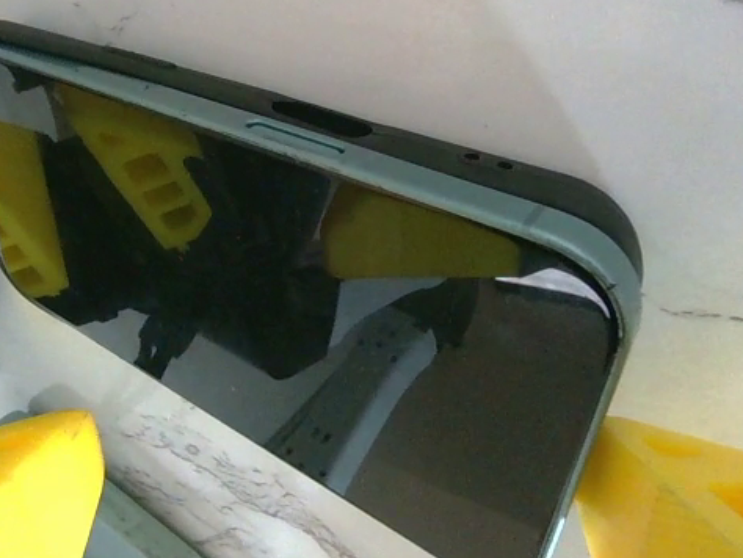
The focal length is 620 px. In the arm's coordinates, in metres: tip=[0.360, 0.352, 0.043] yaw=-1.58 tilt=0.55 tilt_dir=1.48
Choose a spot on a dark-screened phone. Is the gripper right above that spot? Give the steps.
Dark-screened phone: at (303, 282)
Spot straight below the gripper: (371, 407)
Offset right in the image ≈ -0.011 m
Offset up in the image ≈ 0.021 m
Image right, in the arm's axes = (cos(yaw), sin(yaw)) = (cos(-1.58), sin(-1.58)) = (-0.009, -1.000)
Image up, in the arm's axes = (-sin(yaw), cos(yaw)) = (1.000, -0.009)
Move = offset right × image right + offset up × image up = -0.011 × (-0.009, -1.000) + 0.021 × (1.000, -0.009) = (0.021, 0.011) m
New position = tip + move = (0.360, 0.352) + (0.021, 0.011) = (0.381, 0.363) m
Distance to move = √(0.021² + 0.011²) = 0.024 m
Lined up (within 0.02 m)? 0.024 ≥ 0.02, so no
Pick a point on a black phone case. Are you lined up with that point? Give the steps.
Black phone case: at (569, 196)
Spot straight below the gripper: (371, 407)
Offset right in the image ≈ 0.025 m
Offset up in the image ≈ 0.039 m
Image right, in the arm's axes = (cos(yaw), sin(yaw)) = (cos(-1.58), sin(-1.58)) = (-0.009, -1.000)
Image up, in the arm's axes = (-sin(yaw), cos(yaw)) = (1.000, -0.009)
Move = offset right × image right + offset up × image up = 0.025 × (-0.009, -1.000) + 0.039 × (1.000, -0.009) = (0.039, -0.025) m
New position = tip + move = (0.360, 0.352) + (0.039, -0.025) = (0.399, 0.327) m
Distance to move = √(0.039² + (-0.025)²) = 0.046 m
Lined up (within 0.02 m)? 0.046 ≥ 0.02, so no
